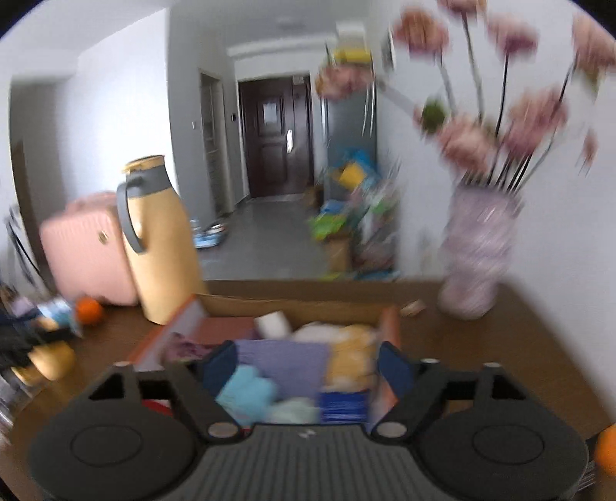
Estimate how far from the lens the spot at pixel (255, 256) is. Don't use digits. -> two hundred seventy-one centimetres
is the lilac towel at (285, 360) more distant from the lens than the spot at pixel (391, 258) -> no
Compute the norm of the vector from the spot at pixel (311, 125) to the spot at pixel (255, 256). Don't use digits. -> two hundred sixty-three centimetres
So how much further back is the spot at pixel (281, 185) than the spot at pixel (127, 120), then? Don't use digits. -> two hundred forty-one centimetres
